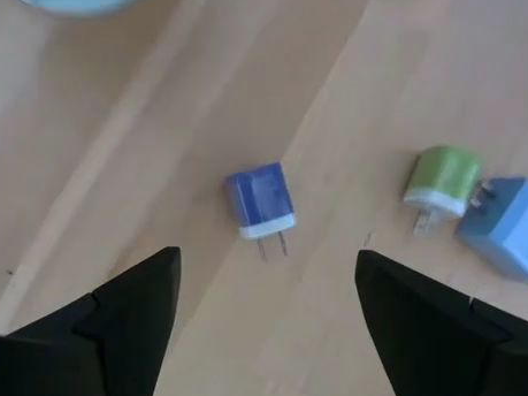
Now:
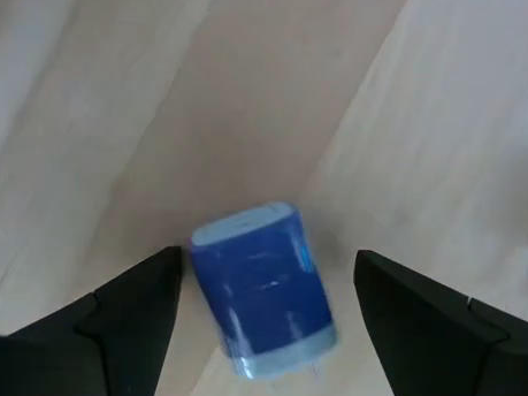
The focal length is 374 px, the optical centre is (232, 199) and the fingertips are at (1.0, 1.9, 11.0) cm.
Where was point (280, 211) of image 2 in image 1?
[269, 163]
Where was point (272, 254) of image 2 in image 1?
[267, 178]
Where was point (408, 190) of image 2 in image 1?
[329, 166]
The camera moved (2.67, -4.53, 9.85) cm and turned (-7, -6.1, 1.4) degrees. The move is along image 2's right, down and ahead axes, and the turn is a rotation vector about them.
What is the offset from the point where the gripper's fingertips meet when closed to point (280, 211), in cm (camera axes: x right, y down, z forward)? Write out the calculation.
Match in image 1: (269, 163)
Lens distortion: small
Without the rotation = (269, 163) rotated by (7, 6.1, -1.4) degrees = (309, 114)
Shift in y = 114 - 211 = -97 px
Pixels from centre = 114 - 199 = -85 px
Depth = (focal length * move down - pixels from centre * move ahead) / shift = (374 * (-4.53) - (-85) * 9.85) / (-97) = (-1694.22 - (-837.25)) / (-97) = -856.97 / (-97) = 8.8 cm
Right of the camera = (x - centre x) * depth / focal length = (280 - 232) * 8.8 / 374 = 1.1 cm
Down from the camera = (y - centre y) * depth / focal length = (211 - 199) * 8.8 / 374 = 0.3 cm
From the fingertips = (right, down, depth) - fingertips = (1.1, 0.3, 8.8) - (1.0, 1.9, 11.0) = (0.1, -1.6, -2.2) cm
Between the fingers? no
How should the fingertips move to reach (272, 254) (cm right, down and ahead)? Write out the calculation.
Match in image 1: (267, 178)
Lens distortion: small
Without the rotation = (267, 178) rotated by (7, 6.1, -1.4) degrees = (307, 129)
Shift in y = 129 - 254 = -125 px
Pixels from centre = 129 - 199 = -70 px
Depth = (focal length * move down - pixels from centre * move ahead) / shift = (374 * (-4.53) - (-70) * 9.85) / (-125) = (-1694.22 - (-689.5)) / (-125) = -1004.72 / (-125) = 8.0 cm
Right of the camera = (x - centre x) * depth / focal length = (272 - 232) * 8.0 / 374 = 0.9 cm
Down from the camera = (y - centre y) * depth / focal length = (254 - 199) * 8.0 / 374 = 1.2 cm
From the fingertips = (right, down, depth) - fingertips = (0.9, 1.2, 8.0) - (1.0, 1.9, 11.0) = (-0.1, -0.7, -3.0) cm
Between the fingers? maybe
